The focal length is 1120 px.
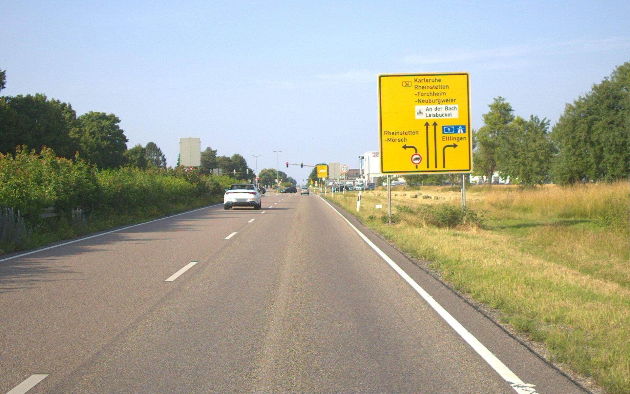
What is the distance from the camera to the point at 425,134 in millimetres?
36461

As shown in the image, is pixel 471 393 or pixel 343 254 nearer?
pixel 471 393

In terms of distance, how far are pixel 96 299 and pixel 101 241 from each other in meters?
13.2

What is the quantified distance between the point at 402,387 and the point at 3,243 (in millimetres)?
14903

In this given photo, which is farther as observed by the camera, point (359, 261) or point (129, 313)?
point (359, 261)

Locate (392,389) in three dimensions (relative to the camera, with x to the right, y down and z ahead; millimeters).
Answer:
(583, 1421, 8206)

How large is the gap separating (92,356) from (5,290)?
19.8 feet

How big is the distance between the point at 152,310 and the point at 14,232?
10728 millimetres

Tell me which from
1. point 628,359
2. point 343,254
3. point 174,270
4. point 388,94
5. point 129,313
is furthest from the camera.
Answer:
point 388,94

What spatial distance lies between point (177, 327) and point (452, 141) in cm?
2580

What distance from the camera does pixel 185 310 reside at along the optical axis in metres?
13.1

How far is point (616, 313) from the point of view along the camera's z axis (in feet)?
42.4

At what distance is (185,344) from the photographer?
409 inches

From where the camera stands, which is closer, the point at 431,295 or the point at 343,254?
the point at 431,295

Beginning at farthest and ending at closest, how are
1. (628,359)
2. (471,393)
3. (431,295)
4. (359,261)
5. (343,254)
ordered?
(343,254)
(359,261)
(431,295)
(628,359)
(471,393)

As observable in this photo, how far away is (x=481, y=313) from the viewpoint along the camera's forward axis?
1290 cm

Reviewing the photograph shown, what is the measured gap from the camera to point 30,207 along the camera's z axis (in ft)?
84.3

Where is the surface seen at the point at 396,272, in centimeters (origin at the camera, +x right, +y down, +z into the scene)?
(137, 129, 1841)

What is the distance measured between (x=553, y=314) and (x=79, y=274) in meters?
8.02

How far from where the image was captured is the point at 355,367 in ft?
29.9

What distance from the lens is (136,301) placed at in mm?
13943

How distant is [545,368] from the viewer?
9.17 meters

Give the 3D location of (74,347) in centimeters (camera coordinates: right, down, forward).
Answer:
(-215, 139, 1016)
